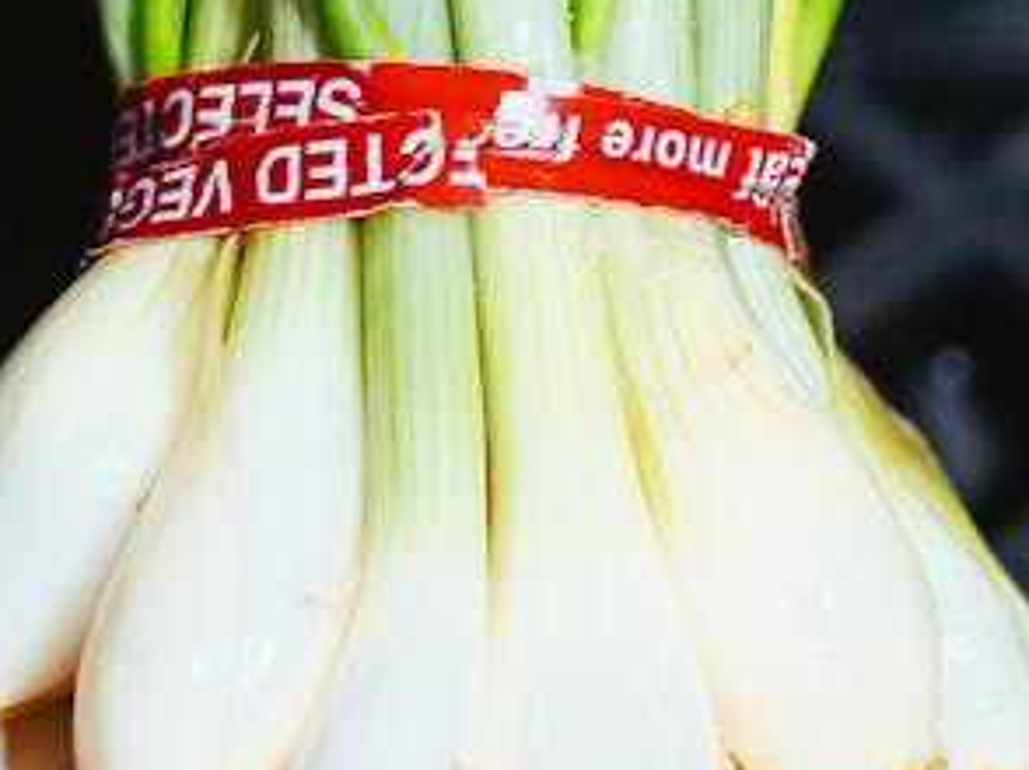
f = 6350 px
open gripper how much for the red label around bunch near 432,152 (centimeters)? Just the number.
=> 1.1
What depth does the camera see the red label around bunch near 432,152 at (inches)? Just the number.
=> 19.4
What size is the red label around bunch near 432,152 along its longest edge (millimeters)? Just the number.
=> 54
